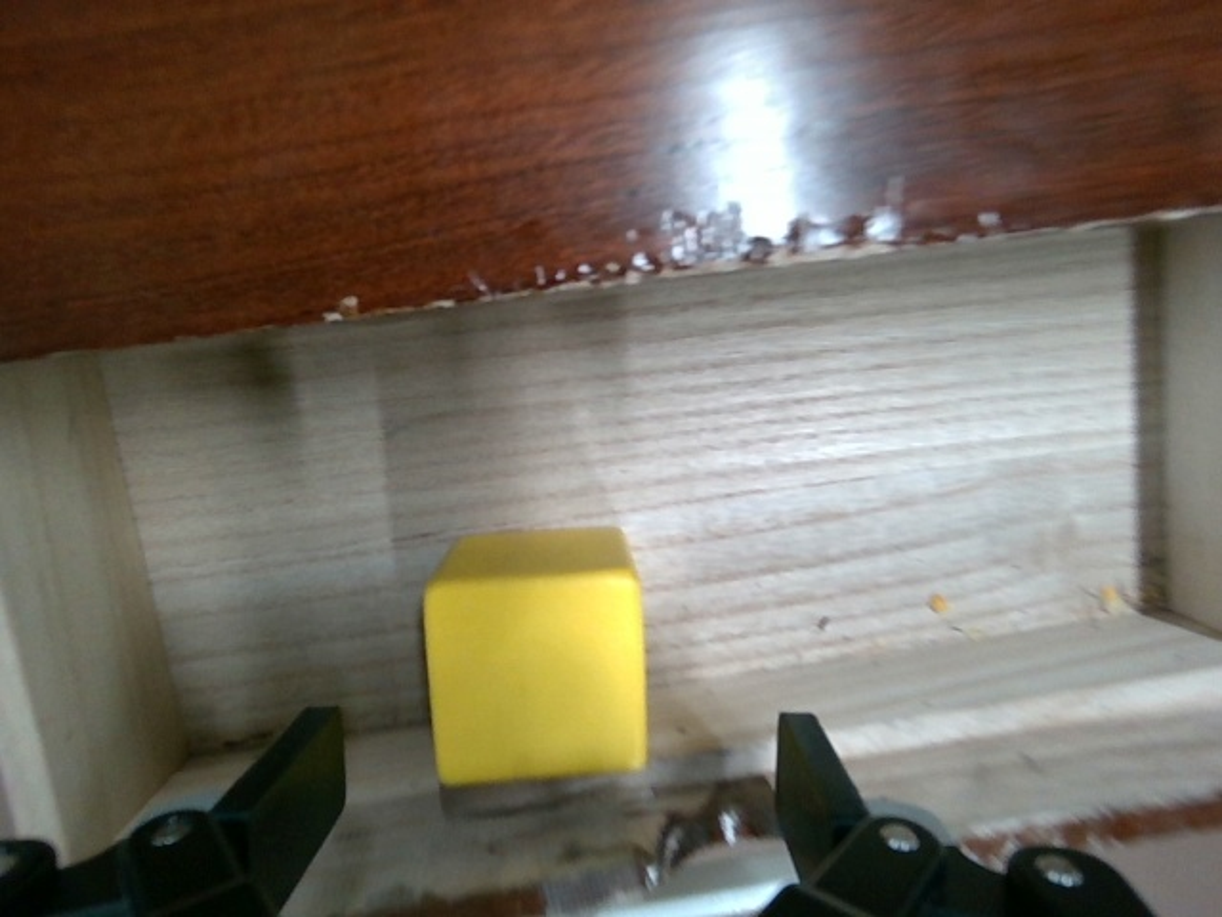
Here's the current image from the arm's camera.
(1) What gripper opening do I need for the small yellow block?
[A] 5.0cm
[B] 3.4cm
[C] 7.4cm
Solution: [A]
